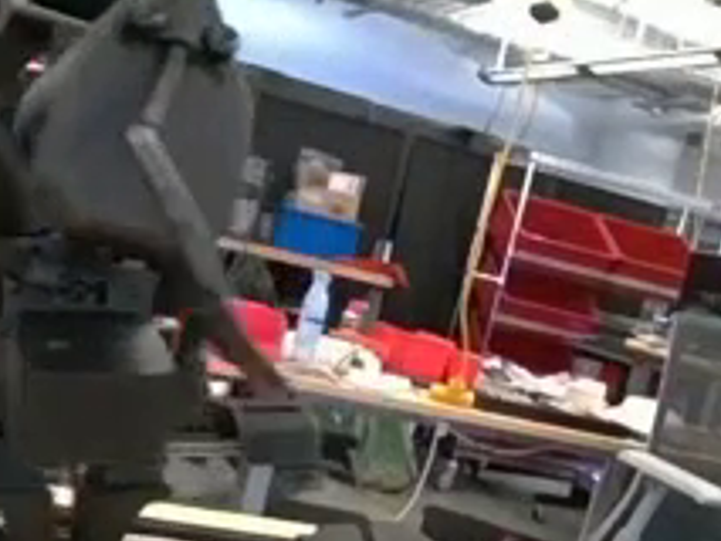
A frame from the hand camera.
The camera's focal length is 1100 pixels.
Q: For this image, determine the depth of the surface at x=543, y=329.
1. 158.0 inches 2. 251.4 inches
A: 1
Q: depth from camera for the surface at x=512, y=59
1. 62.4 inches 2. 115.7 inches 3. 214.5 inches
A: 3
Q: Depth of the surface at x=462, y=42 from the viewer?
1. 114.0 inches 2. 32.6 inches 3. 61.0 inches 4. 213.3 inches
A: 4
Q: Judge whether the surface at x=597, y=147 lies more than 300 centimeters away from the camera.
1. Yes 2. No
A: 1
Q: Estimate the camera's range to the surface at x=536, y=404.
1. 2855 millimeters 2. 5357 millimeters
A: 1
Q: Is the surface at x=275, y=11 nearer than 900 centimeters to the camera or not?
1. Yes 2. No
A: 1
